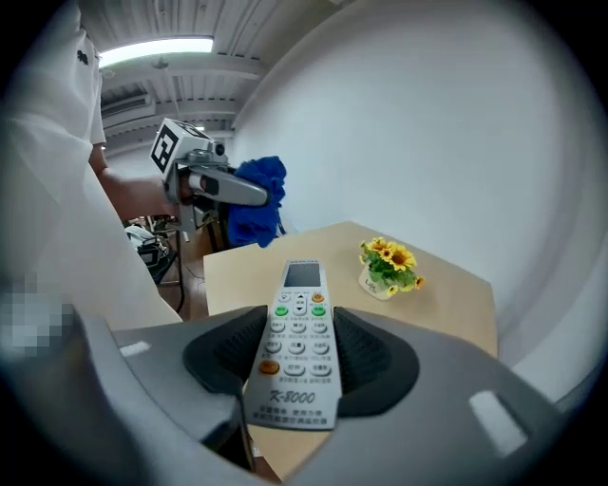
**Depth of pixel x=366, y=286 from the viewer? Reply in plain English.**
41.1 cm from the camera.

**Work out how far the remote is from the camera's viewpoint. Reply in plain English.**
Approximately 8.0 cm.

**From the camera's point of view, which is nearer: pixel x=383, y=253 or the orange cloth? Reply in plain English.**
I can't answer that: there isn't an orange cloth in the photo.

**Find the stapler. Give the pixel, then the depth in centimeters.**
This photo doesn't show any stapler.

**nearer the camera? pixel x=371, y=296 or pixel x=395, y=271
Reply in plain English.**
That would be pixel x=395, y=271.

